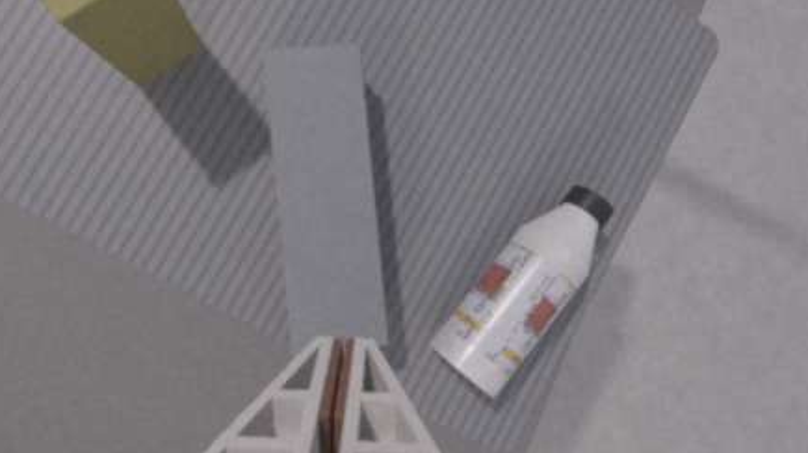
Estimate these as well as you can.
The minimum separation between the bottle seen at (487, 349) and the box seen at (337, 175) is 30 millimetres.
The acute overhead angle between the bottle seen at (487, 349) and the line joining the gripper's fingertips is 52°.
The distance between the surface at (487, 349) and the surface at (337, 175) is 131 millimetres.
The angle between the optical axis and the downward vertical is 12°.
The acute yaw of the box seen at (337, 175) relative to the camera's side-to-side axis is 84°.
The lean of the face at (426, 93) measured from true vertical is 90°.
